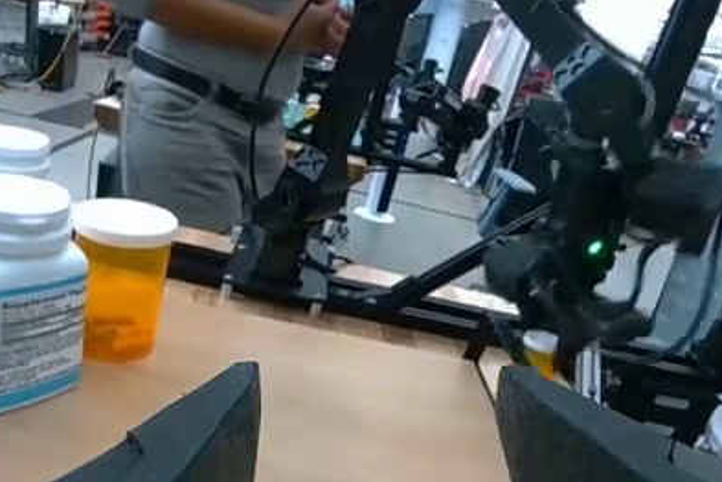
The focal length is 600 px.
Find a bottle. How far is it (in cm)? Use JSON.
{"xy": [8, 287], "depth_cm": 21.0}
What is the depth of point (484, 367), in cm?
35.9
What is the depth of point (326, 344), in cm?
34.4
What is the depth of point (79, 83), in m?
5.066
